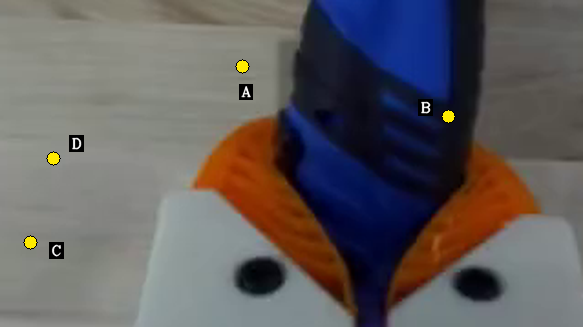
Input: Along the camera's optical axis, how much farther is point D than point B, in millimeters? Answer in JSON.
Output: {"value_mm": 94}
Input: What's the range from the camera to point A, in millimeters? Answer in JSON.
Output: {"value_mm": 224}
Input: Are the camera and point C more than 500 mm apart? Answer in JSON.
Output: {"value": false}
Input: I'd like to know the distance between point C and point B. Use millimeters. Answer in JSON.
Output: {"value_mm": 185}
